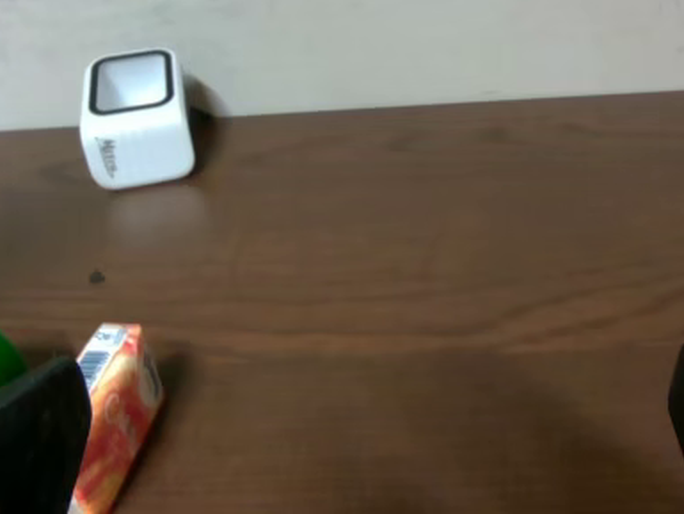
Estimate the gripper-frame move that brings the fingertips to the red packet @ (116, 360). Left: 11.4 centimetres; down: 10.4 centimetres; forward: 13.0 centimetres
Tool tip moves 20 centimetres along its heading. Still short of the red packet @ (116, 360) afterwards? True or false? False
